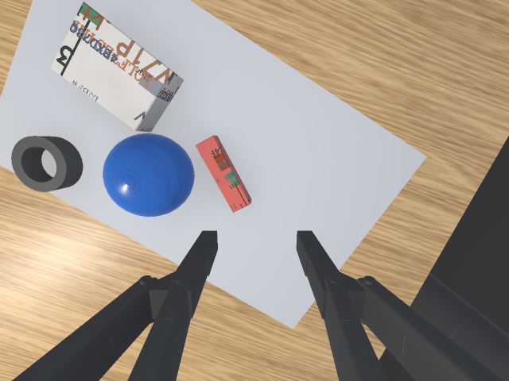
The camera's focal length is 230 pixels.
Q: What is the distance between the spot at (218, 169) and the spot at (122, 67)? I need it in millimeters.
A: 106
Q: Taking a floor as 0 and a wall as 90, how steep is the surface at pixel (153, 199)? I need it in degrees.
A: 36
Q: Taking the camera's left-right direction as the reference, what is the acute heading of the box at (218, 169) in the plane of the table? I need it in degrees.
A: 62
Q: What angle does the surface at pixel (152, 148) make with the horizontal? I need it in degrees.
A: 50
